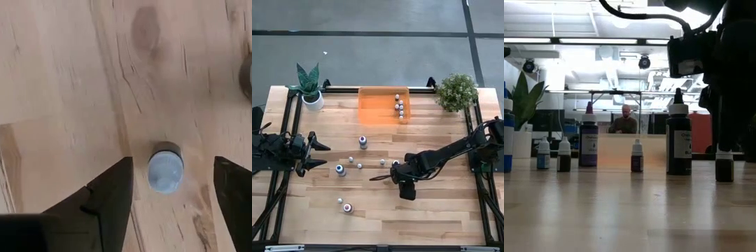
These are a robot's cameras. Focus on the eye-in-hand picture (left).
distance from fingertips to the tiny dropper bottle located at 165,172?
0.3 inches.
